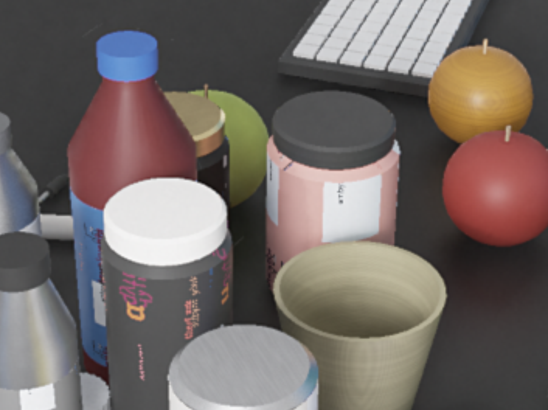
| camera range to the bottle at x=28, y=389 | 69 cm |
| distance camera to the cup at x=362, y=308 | 83 cm |
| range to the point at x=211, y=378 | 65 cm |
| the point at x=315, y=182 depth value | 83 cm |
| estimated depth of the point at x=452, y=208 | 93 cm |
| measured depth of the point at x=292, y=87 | 114 cm |
